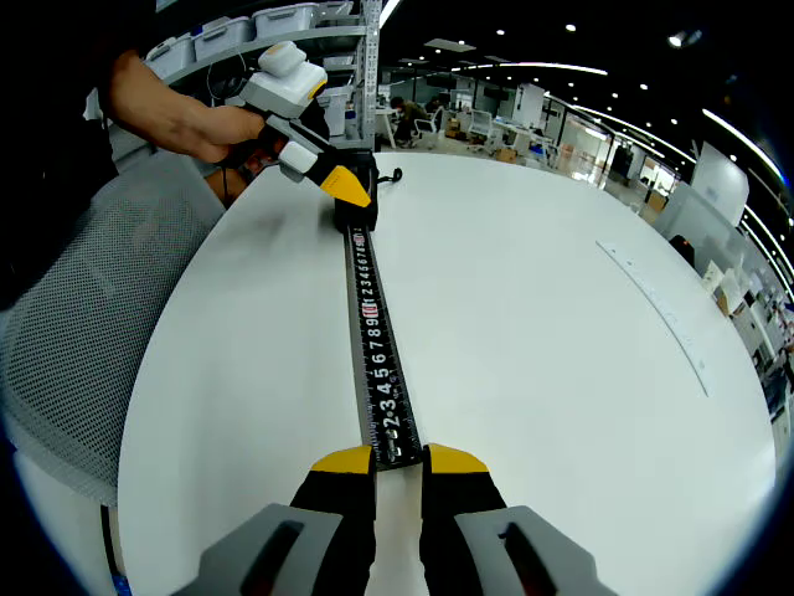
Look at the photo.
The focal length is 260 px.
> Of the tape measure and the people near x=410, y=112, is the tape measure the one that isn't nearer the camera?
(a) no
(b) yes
(a)
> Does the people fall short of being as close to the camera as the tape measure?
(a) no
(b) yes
(b)
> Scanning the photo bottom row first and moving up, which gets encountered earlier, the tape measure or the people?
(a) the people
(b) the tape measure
(b)
